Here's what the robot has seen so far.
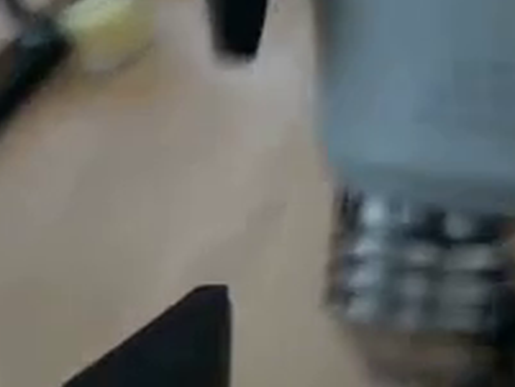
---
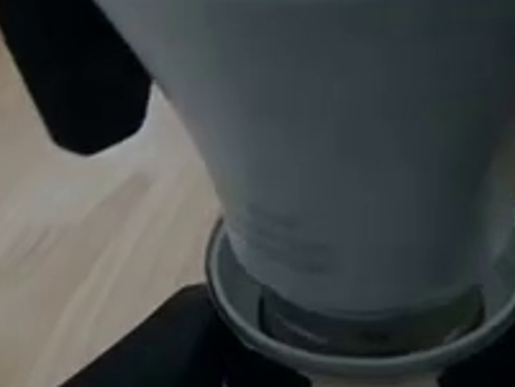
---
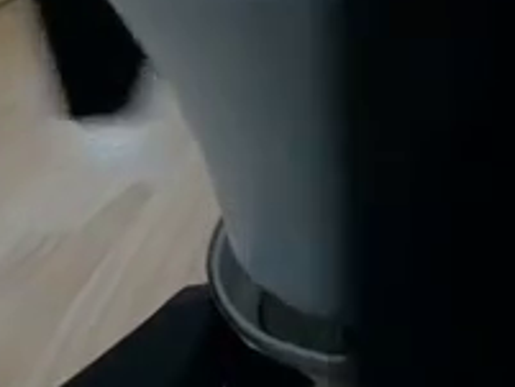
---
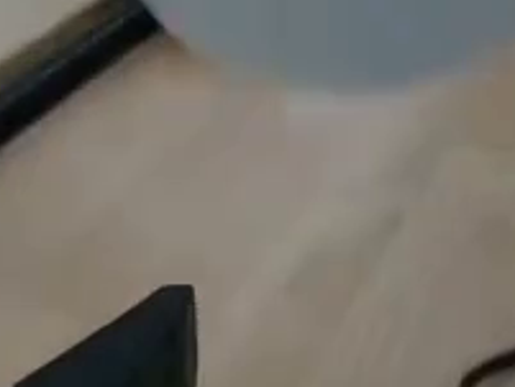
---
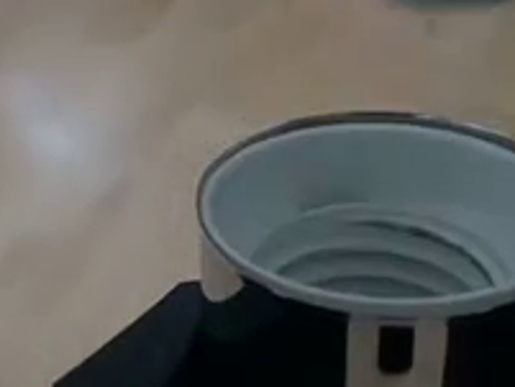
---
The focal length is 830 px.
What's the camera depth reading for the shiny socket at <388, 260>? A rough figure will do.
~0.10 meters
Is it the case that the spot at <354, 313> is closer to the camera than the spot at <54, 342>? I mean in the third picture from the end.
yes
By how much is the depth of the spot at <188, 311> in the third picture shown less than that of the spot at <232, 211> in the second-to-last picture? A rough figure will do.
0.26 meters
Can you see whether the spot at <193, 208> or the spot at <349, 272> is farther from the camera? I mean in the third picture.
the spot at <193, 208>
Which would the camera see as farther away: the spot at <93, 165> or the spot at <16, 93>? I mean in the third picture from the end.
the spot at <16, 93>
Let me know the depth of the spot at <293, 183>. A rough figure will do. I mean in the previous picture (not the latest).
~0.36 meters
